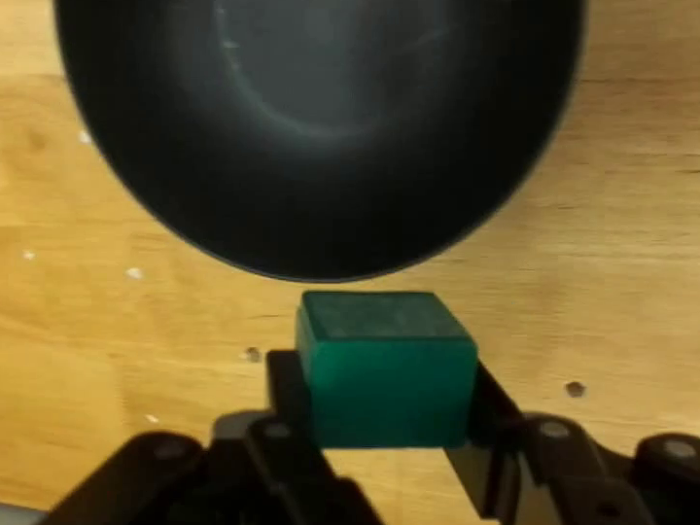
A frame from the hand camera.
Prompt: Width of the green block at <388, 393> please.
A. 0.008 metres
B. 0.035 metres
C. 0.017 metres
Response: B

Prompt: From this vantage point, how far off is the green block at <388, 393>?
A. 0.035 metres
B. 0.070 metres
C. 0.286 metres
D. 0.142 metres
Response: D

